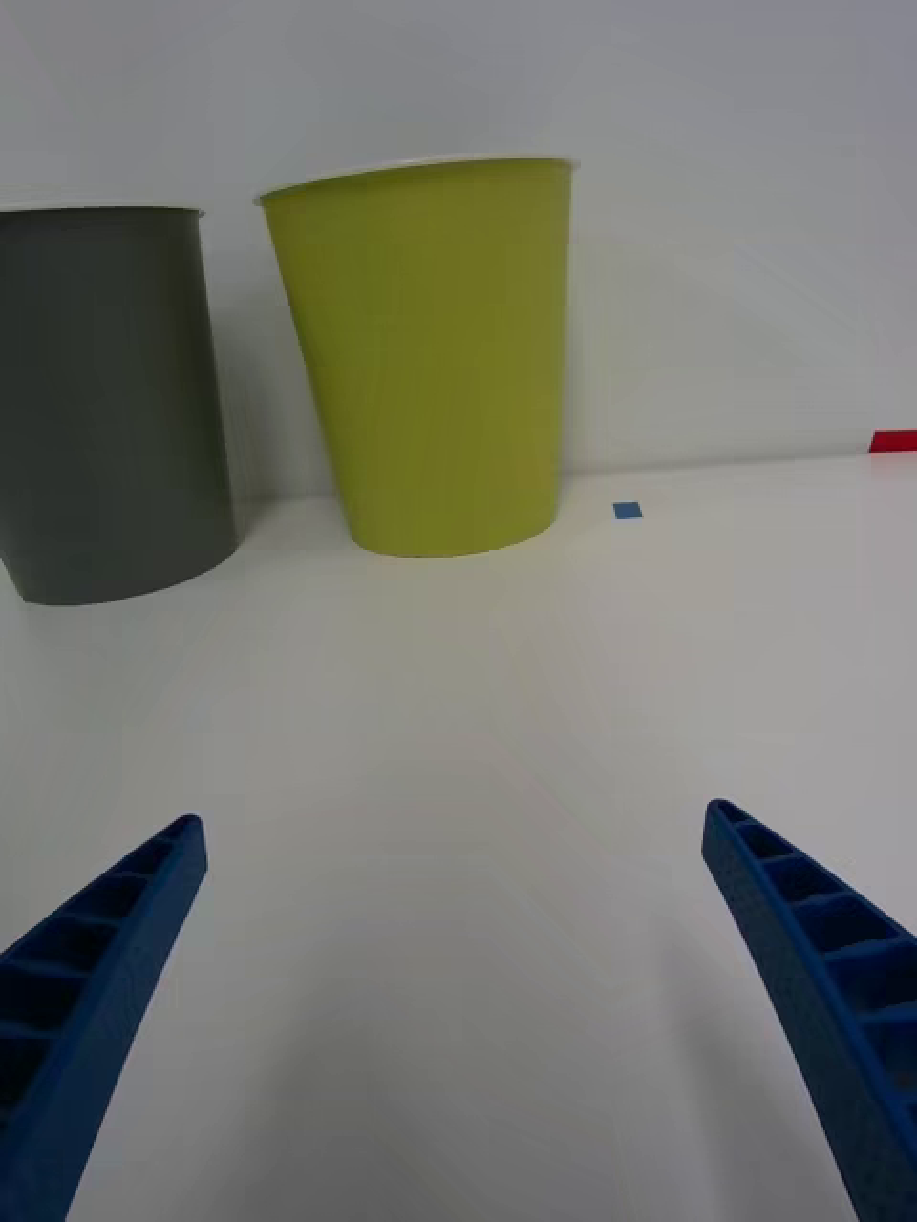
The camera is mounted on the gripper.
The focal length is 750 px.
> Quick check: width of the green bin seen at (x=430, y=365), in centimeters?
17.0 cm
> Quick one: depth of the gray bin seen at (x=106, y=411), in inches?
17.5 in
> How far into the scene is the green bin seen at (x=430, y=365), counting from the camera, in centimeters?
44.5 cm
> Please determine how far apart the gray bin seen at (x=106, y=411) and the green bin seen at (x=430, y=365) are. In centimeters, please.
19.6 cm
